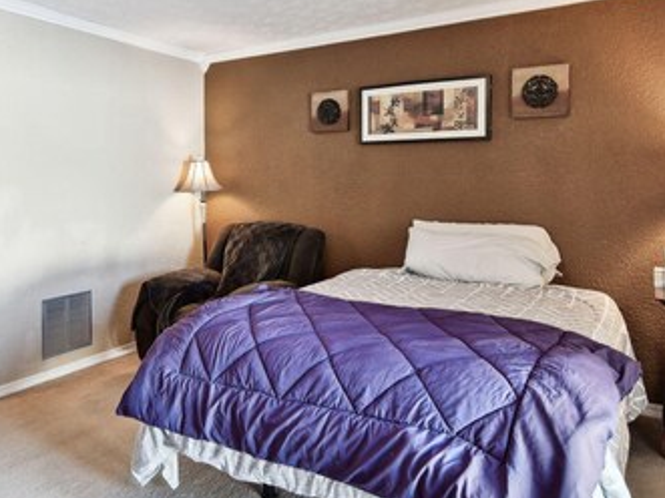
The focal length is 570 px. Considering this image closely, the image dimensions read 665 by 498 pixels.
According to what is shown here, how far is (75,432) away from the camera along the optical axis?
286 centimetres

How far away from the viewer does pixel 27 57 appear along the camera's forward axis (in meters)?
3.18

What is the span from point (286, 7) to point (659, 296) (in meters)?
2.47

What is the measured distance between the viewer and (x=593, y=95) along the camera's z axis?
10.7ft

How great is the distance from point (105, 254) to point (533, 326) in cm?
284

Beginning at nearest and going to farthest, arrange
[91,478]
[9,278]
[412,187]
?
[91,478], [9,278], [412,187]

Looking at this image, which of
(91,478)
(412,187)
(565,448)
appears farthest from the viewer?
(412,187)

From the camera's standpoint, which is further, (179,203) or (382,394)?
(179,203)

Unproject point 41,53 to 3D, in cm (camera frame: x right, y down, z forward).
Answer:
(-181, -121, 326)

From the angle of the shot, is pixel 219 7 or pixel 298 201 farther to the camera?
pixel 298 201

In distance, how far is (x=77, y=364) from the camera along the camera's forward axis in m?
3.76

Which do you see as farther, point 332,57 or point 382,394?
point 332,57

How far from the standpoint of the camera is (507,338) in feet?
6.67

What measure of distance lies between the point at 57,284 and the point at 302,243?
5.32 ft

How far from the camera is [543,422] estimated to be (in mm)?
1629

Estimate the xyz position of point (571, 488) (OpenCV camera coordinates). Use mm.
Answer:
(584, 586, 1551)

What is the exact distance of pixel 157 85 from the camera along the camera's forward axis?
4122mm

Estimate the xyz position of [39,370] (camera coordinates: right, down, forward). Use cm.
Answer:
(-185, 75, 351)

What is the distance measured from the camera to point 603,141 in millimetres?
3260

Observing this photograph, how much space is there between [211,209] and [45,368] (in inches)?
69.8

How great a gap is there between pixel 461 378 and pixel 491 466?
0.25 m

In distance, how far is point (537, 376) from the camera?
5.71ft

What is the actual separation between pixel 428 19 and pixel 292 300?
216cm
